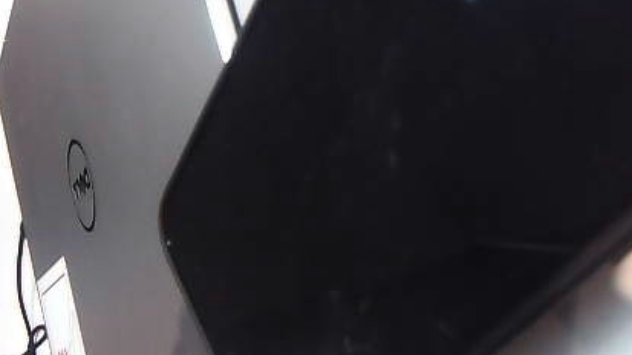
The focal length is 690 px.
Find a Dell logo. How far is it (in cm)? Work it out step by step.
Position in the image: (80, 170)
Opposite edges: (74, 139), (87, 230)
Span in pixels = √((87 − 74)² + (230 − 139)²) = 92 px
Physical span ≈ 3.9 cm
Distance from the camera = focal length × physical span / span in pixels = 690 × 3.9 / 92 = 29.2 cm
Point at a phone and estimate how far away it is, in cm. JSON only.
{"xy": [439, 129], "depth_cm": 10.9}
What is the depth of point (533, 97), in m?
0.10
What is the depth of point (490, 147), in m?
0.10
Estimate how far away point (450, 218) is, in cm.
10.7
